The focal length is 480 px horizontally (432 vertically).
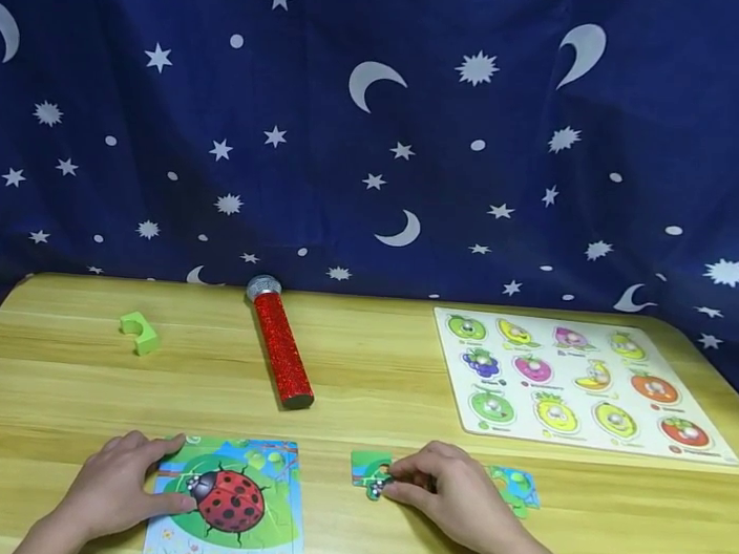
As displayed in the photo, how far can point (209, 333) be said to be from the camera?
2.132ft

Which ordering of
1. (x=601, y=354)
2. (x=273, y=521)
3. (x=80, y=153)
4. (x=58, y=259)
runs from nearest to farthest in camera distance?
(x=273, y=521), (x=80, y=153), (x=58, y=259), (x=601, y=354)

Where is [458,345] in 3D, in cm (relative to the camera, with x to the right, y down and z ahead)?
(11.7, 10.4, 72.2)

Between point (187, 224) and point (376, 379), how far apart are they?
0.338 meters

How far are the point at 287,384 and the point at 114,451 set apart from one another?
0.211 m

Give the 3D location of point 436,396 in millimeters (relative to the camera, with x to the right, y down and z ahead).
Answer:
(78, 164, 646)

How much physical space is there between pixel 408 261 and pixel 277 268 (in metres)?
0.191

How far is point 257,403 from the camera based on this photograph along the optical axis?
0.578m

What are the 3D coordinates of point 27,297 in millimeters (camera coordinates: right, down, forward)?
(-502, 36, 625)

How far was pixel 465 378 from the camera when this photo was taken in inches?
26.61

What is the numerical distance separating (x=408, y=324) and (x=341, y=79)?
390mm

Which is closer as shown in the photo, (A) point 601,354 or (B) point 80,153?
(B) point 80,153

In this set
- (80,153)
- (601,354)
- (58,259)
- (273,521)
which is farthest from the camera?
(601,354)

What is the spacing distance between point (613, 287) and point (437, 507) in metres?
0.471

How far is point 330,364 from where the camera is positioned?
64.8 cm

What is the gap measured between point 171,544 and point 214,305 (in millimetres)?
360

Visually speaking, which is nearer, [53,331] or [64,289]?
[53,331]

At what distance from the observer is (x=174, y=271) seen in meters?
0.698

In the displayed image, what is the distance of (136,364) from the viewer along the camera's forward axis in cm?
57.7

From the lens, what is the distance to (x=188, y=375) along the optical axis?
58.4cm

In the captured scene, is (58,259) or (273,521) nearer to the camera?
(273,521)

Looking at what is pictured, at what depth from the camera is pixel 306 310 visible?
0.725 metres

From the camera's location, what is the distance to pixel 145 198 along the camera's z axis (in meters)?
0.593
